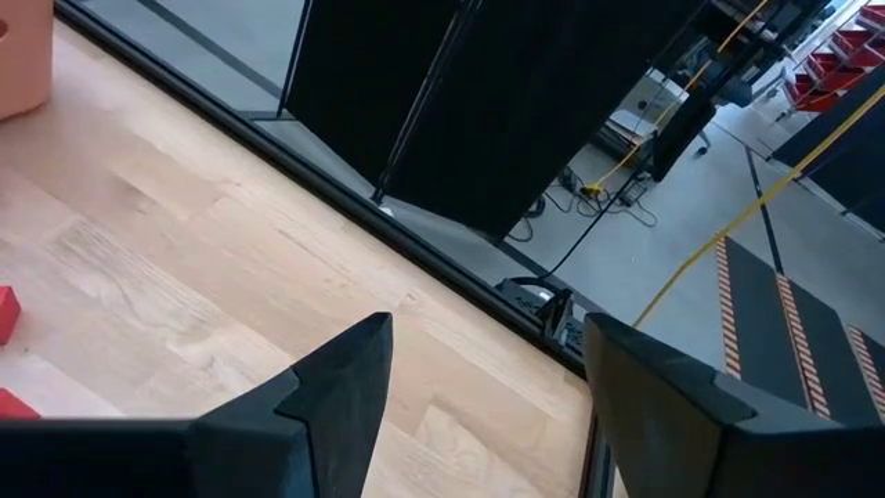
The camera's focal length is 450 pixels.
Along the tool axis, the red block at [10, 401] sits beyond the tool tip by 115 millimeters.
In the photo, the red block at [10, 401] is found to the left of the gripper.
On the wrist cam picture, the red block at [10, 401] is away from where the fingers aim, vertically, by 118 millimeters down.
